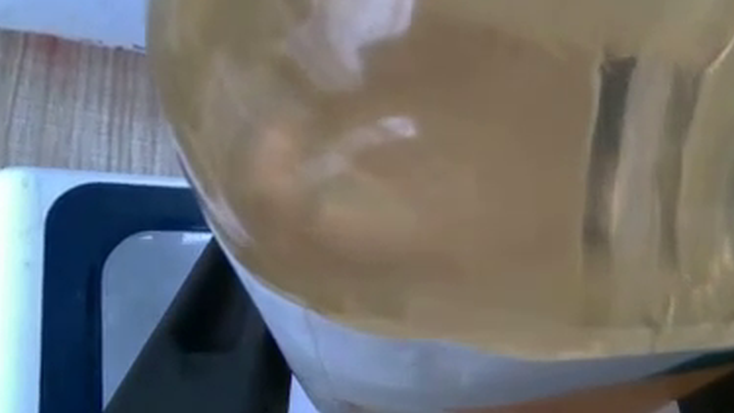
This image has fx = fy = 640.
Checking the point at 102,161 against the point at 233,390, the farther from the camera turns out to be the point at 102,161.
